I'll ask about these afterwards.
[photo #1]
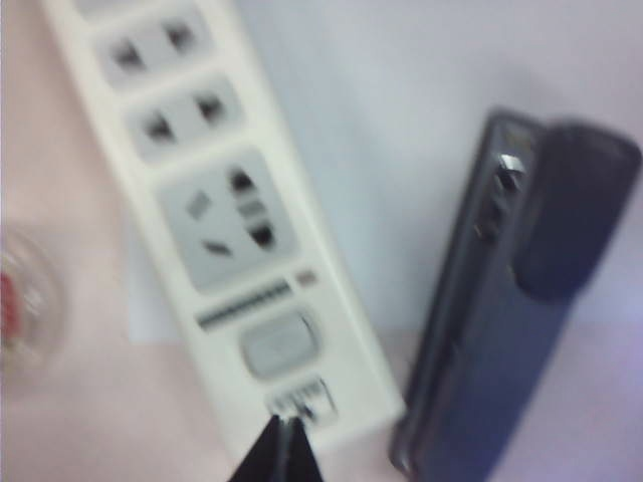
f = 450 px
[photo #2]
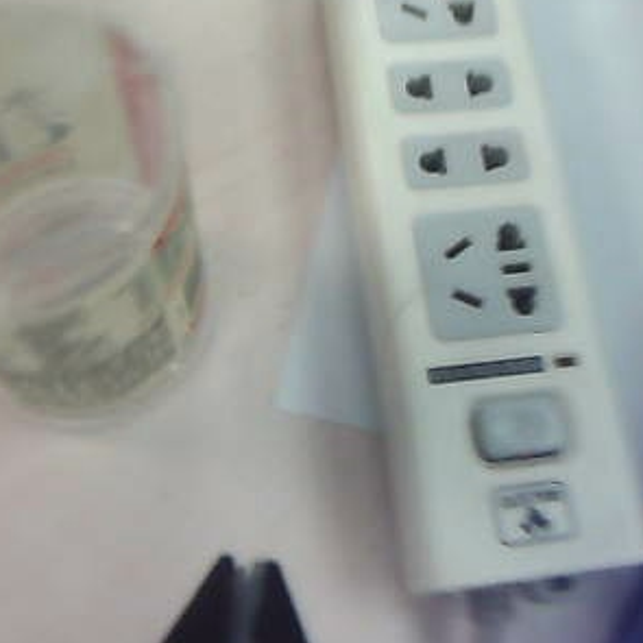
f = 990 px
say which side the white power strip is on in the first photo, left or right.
Left.

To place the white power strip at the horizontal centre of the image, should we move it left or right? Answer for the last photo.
Left.

